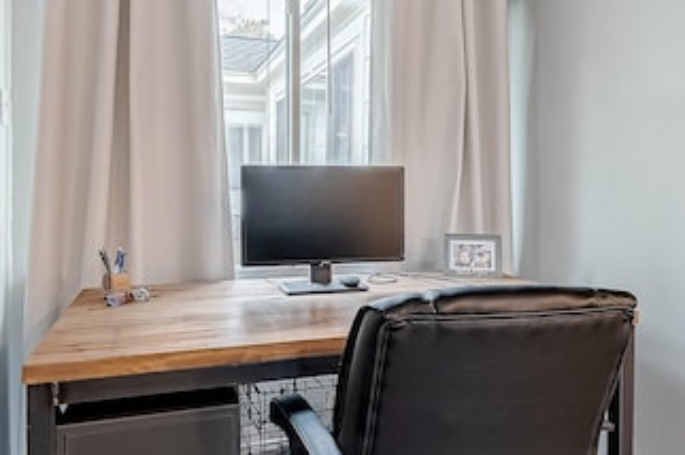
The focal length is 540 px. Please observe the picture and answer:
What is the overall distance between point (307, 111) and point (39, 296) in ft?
4.28

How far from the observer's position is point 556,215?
7.84ft

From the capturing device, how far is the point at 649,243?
1910 mm

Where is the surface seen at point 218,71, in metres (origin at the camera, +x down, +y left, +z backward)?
(-0.63, 0.49, -2.09)

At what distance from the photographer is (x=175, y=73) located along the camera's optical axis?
2.09 m

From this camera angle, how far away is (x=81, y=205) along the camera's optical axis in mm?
2016

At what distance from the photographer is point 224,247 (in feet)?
7.08

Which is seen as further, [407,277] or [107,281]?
[407,277]

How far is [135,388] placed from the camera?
1229mm

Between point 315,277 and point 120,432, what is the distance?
0.93 m

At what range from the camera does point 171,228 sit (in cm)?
212

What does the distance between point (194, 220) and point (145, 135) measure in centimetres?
38

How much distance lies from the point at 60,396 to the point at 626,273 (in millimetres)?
1863

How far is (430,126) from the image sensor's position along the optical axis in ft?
7.97

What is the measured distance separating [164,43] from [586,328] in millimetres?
1825

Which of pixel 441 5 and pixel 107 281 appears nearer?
pixel 107 281

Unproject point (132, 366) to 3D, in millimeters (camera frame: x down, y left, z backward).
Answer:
(295, 456, -1202)

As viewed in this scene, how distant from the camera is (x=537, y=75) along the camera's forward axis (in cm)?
246

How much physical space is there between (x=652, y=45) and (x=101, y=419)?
2.04 meters

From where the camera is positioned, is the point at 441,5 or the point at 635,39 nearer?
the point at 635,39

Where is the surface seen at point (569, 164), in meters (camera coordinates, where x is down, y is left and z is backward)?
(-0.28, -0.98, -2.29)
